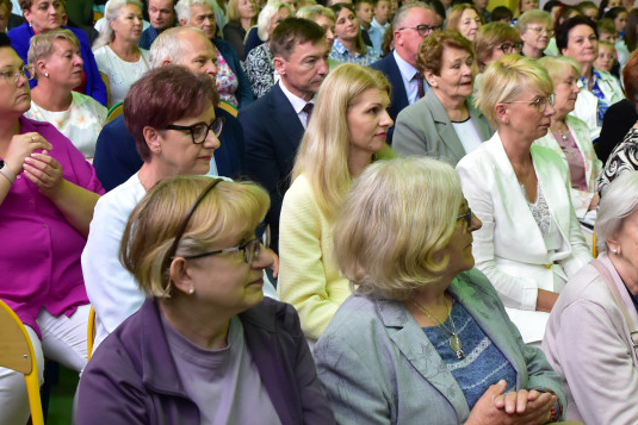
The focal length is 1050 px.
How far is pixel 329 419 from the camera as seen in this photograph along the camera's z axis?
2.06m

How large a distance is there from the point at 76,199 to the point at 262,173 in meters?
1.01

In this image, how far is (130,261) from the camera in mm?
1955

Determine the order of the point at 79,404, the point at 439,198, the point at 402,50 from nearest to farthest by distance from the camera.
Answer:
the point at 79,404 → the point at 439,198 → the point at 402,50

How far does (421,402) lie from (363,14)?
744cm

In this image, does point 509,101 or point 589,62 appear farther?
point 589,62

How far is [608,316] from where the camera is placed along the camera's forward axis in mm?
2403

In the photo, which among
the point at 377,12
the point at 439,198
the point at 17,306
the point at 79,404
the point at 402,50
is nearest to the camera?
the point at 79,404

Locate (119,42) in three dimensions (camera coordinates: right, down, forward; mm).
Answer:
(-1097, -940, 5773)

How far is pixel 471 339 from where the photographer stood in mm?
2311

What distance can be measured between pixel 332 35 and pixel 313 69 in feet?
6.52

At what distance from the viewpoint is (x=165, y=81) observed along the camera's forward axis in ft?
9.61

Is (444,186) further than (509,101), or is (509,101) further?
(509,101)

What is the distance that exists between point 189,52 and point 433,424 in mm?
2414

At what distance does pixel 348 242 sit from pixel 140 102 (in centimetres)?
93

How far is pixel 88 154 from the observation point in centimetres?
454

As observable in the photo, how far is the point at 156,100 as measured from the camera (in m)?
2.89

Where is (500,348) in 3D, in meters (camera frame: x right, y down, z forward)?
(0.39, 0.30, 2.31)

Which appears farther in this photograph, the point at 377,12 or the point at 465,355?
the point at 377,12

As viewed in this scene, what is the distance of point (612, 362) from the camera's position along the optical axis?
2384mm

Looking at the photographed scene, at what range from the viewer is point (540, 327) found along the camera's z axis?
3.23 m

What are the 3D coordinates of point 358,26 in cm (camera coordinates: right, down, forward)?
(28, -131, 737)

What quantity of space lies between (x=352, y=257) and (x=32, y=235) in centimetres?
129
